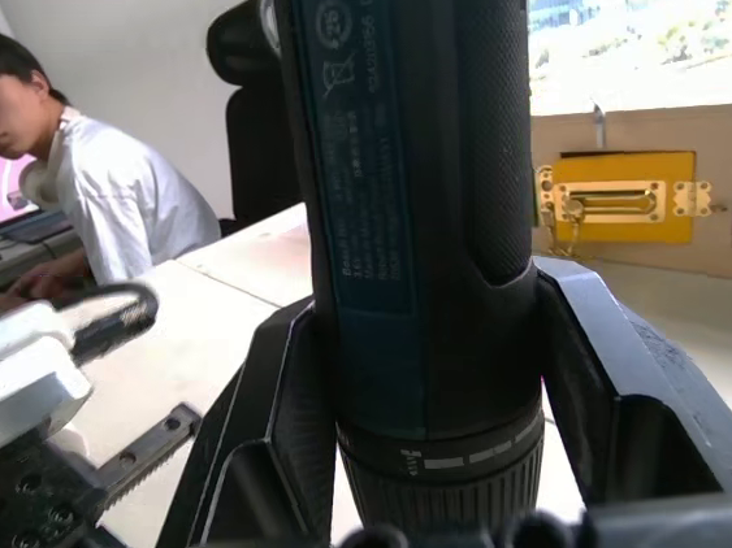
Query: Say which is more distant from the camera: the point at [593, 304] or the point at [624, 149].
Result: The point at [624, 149]
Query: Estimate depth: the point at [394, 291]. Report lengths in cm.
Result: 6.9 centimetres
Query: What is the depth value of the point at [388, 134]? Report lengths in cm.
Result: 6.3 centimetres
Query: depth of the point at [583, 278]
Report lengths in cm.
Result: 7.6 centimetres
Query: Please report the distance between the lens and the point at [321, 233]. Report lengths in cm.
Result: 7.2 centimetres
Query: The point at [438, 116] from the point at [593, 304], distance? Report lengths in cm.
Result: 3.4 centimetres
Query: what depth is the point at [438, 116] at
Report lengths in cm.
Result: 6.2 centimetres
